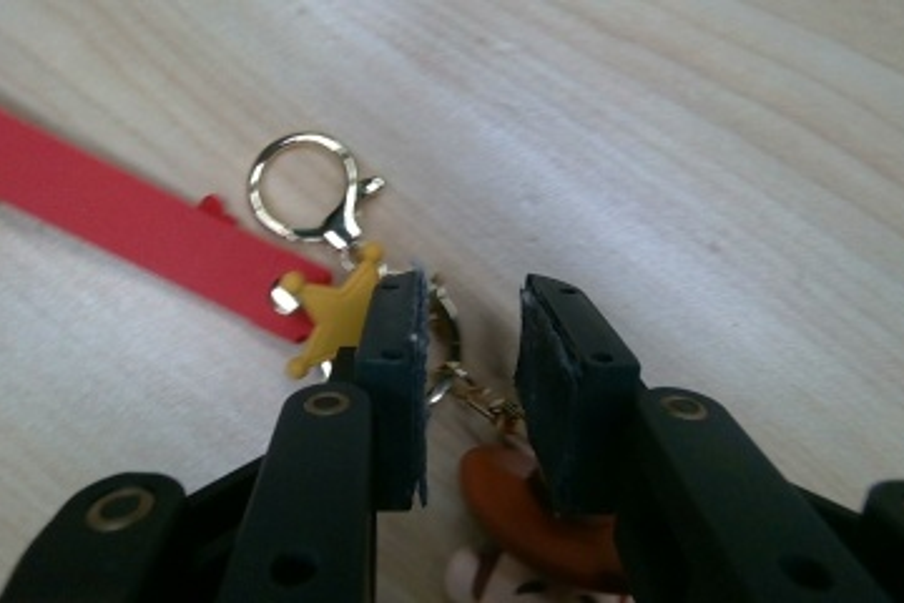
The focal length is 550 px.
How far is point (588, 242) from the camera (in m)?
0.119
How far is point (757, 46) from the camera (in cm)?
12.3
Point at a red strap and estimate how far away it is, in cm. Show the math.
Pixel: (23, 169)
Edges: (84, 236), (116, 168)
Span in the image = sqrt((116 - 84)**2 + (236 - 168)**2) = 75 px
True span ~ 1.5 cm
Depth = focal length * true span / span in the image = 550 * 1.5 / 75 = 11.0 cm
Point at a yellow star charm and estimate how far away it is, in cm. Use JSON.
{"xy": [335, 307], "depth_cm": 10.9}
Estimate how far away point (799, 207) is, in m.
0.121
